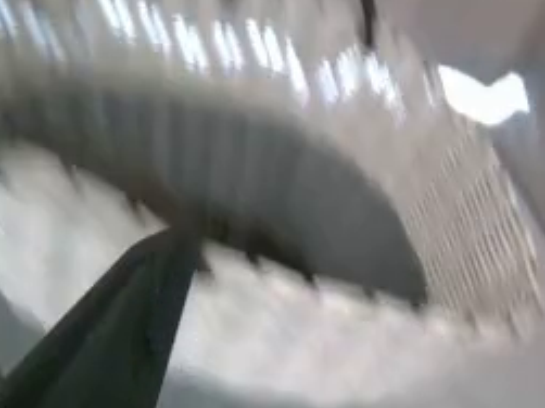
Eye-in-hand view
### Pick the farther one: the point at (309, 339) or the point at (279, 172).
the point at (279, 172)

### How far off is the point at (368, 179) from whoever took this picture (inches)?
27.7 inches

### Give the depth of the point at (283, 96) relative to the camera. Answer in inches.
28.0 inches

